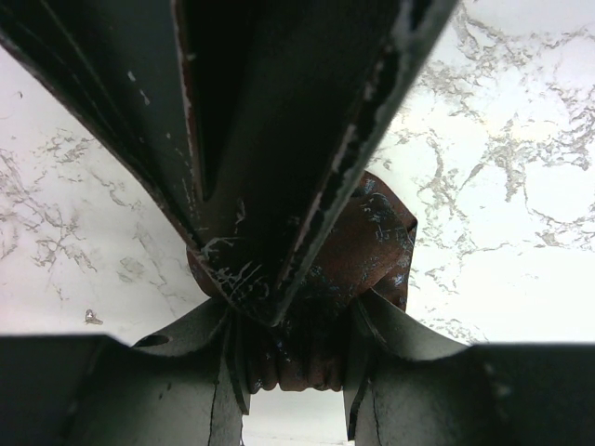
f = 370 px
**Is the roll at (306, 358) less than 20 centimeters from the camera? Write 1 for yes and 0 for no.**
1

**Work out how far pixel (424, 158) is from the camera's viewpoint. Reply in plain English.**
15.9 centimeters from the camera.

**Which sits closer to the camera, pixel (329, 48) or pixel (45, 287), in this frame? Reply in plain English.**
Looks like pixel (329, 48).

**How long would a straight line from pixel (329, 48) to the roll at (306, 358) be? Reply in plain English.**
My estimate is 9.1 centimeters.

